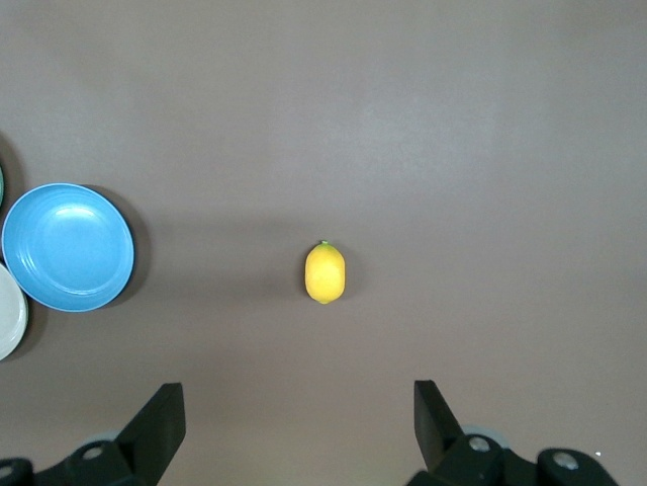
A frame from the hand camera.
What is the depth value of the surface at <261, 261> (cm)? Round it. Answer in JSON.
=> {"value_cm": 61}
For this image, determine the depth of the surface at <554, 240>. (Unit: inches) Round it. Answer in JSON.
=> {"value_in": 24}
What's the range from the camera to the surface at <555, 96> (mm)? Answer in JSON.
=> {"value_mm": 568}
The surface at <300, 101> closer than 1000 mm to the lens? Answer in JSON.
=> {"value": true}
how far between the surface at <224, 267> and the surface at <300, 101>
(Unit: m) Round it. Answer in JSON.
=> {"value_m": 0.28}
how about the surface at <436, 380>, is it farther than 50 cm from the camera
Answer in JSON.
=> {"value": true}
